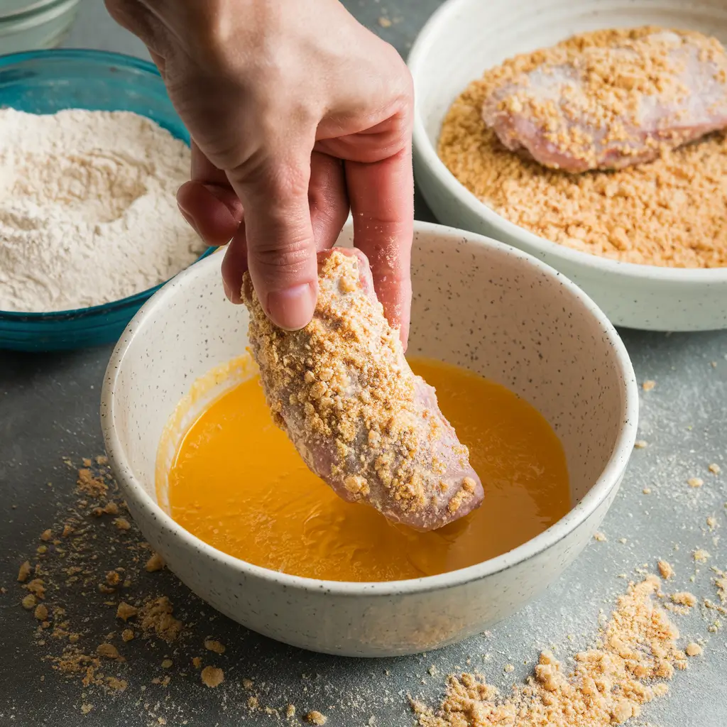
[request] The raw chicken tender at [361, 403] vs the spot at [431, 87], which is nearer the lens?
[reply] The raw chicken tender at [361, 403].
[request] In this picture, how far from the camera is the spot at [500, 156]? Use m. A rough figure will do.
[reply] 0.64 m.
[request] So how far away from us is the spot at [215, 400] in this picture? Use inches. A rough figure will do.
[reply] 21 in.
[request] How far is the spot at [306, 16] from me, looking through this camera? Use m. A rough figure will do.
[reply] 0.40 m.
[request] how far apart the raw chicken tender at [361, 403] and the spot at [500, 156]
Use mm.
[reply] 221 mm.
